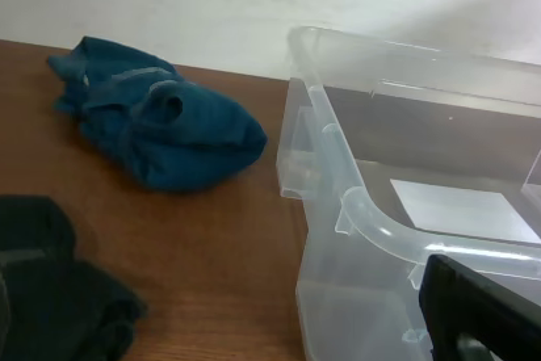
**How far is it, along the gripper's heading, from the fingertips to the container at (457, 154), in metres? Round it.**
0.33 metres

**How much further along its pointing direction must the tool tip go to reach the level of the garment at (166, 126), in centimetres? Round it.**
25 centimetres

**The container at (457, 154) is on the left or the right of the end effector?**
right

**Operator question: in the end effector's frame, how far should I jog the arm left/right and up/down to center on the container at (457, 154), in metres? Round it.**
right by 0.25 metres, then down by 0.15 metres

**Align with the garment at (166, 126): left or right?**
left

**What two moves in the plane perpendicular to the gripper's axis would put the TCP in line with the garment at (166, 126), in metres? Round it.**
left by 0.04 metres, then down by 0.08 metres

